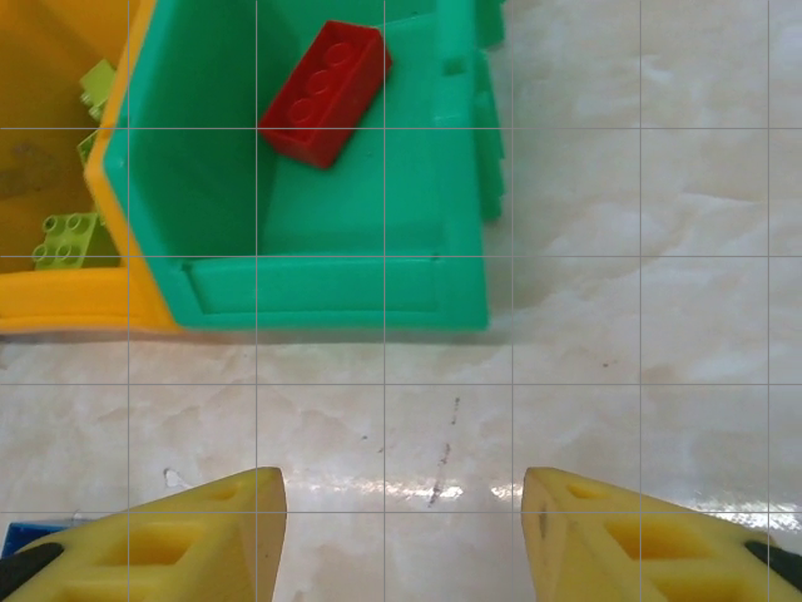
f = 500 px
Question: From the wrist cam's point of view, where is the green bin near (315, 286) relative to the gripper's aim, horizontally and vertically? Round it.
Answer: left: 3 cm, then up: 1 cm

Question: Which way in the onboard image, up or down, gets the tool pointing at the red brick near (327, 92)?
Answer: up

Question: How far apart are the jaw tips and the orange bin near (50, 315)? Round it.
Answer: 20 cm

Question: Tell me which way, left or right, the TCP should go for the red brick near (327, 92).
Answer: left

